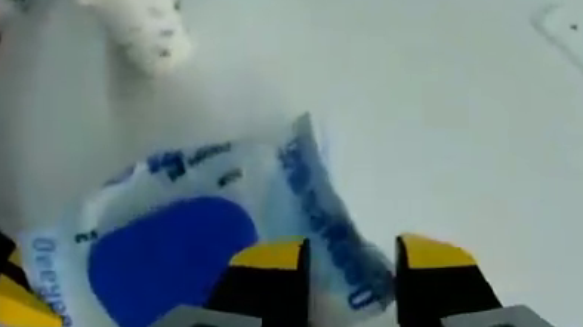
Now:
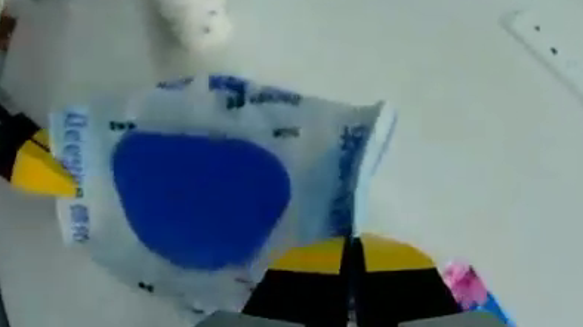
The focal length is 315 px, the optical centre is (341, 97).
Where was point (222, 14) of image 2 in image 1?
[181, 32]
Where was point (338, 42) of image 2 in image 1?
[327, 58]
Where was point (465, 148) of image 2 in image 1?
[492, 198]
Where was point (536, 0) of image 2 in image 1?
out of view
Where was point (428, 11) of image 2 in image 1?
[441, 10]
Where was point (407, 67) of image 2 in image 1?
[417, 88]
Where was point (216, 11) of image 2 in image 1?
[173, 29]
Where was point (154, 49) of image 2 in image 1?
[117, 76]
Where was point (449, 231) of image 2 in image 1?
hidden
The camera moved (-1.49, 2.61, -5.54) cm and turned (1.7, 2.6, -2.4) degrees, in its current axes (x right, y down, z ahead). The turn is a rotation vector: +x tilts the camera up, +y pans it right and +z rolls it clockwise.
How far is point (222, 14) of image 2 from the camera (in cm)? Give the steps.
Same point in image 1: (181, 32)
Lens distortion: too large to triangulate
Depth ≈ 24.5 cm
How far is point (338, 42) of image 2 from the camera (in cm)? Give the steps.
Same point in image 1: (327, 58)
Lens distortion: small
With the camera's turn undone = (327, 58) rotated by (-1.7, -2.6, 2.4) degrees = (314, 67)
Disparity in y = 67 - 42 = 25 px
Pixels from centre = 67 - 97 = -30 px
Depth = (focal length · move down - pixels from centre · move ahead) / disparity = (315 · 2.61 - (-30) · (-5.54)) / 25 = (822.15 - 166.2) / 25 = 655.95 / 25 = 26.2 cm
